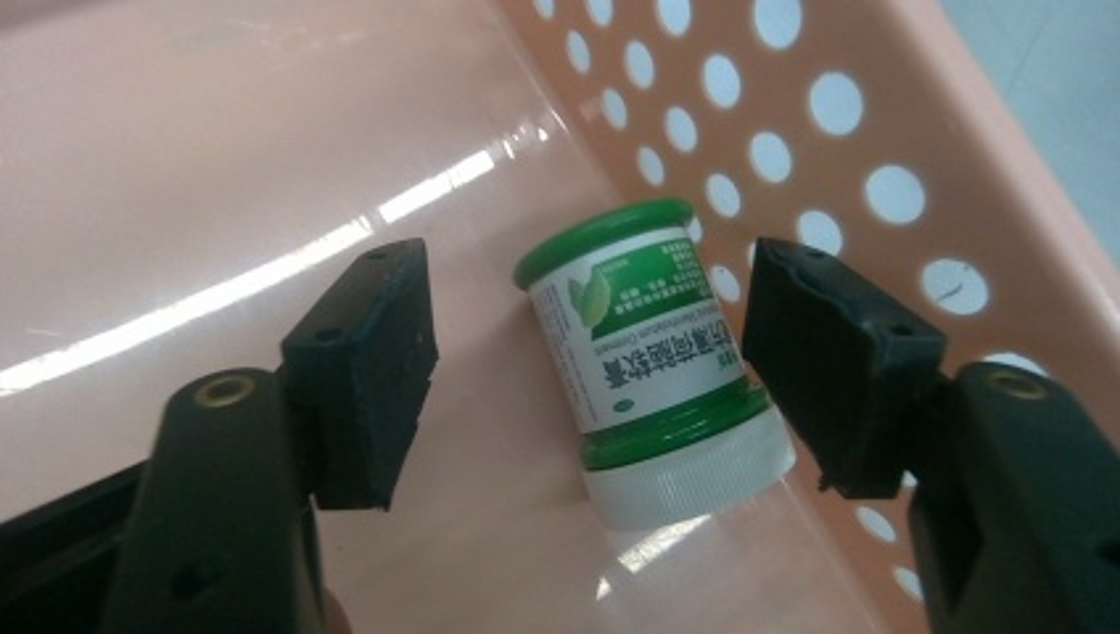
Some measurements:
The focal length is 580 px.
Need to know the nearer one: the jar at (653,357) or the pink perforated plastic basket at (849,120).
The closer one is the pink perforated plastic basket.
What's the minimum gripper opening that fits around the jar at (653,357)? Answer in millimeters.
Somewhere near 33 millimeters.
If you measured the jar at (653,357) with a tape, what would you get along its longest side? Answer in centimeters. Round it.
Best guess, 6 centimeters.
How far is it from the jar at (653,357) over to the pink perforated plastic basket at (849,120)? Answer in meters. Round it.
That's roughly 0.05 meters.
